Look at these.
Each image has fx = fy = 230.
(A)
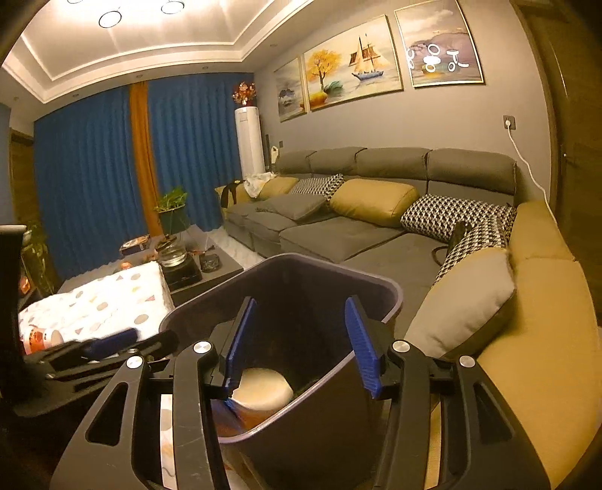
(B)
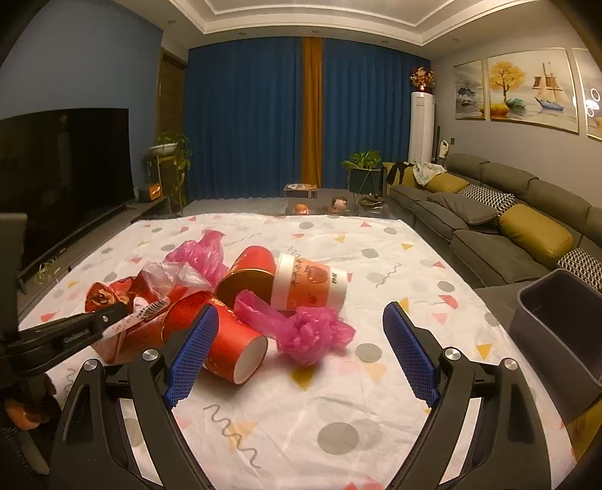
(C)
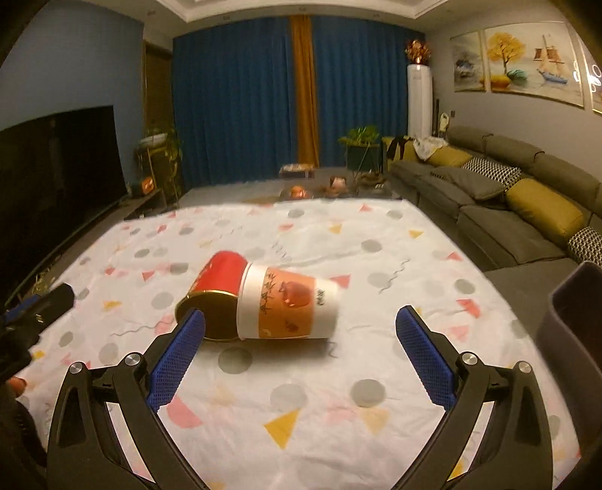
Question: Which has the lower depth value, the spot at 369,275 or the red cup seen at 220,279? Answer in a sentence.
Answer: From the camera's viewpoint, the closer of the spot at 369,275 and the red cup seen at 220,279 is the red cup seen at 220,279.

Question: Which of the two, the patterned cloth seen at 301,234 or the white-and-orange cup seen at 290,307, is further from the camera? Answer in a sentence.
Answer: For the patterned cloth seen at 301,234 versus the white-and-orange cup seen at 290,307, the deeper object is the patterned cloth.

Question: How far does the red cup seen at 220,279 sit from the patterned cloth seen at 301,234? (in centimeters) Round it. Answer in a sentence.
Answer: The red cup seen at 220,279 lies at a distance from the patterned cloth seen at 301,234 of about 21 centimeters.

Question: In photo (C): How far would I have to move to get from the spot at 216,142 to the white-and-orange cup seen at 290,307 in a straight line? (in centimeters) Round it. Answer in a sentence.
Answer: Going straight from the spot at 216,142 to the white-and-orange cup seen at 290,307 covers 319 centimeters.

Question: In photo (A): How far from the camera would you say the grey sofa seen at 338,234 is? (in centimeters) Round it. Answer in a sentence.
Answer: The estimated depth of the grey sofa seen at 338,234 from the camera is 138 centimeters.

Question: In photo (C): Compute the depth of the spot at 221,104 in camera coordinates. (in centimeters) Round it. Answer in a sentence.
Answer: The camera sees the spot at 221,104 at a depth of 254 centimeters.

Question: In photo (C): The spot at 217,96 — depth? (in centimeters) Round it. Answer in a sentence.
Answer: The spot at 217,96 is at a depth of 247 centimeters.

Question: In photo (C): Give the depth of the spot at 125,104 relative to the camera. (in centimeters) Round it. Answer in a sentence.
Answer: The spot at 125,104 has a depth from the camera of 145 centimeters.

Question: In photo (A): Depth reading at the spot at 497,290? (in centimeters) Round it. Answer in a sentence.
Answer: Seen from the camera, the spot at 497,290 lies at a depth of 25 centimeters.

